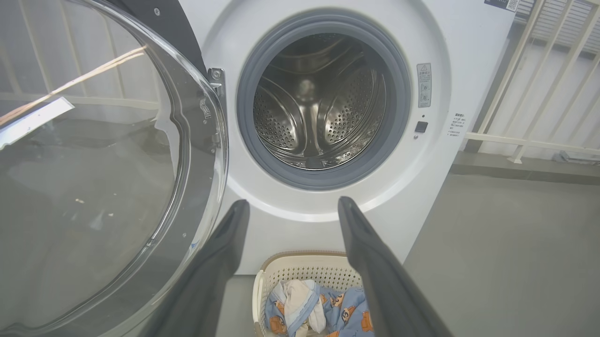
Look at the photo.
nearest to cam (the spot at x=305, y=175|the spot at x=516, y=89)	the spot at x=305, y=175
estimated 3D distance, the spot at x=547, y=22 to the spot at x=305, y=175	1.63 m
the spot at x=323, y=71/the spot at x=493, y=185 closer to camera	the spot at x=323, y=71
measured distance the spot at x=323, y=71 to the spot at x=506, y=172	1.42 m
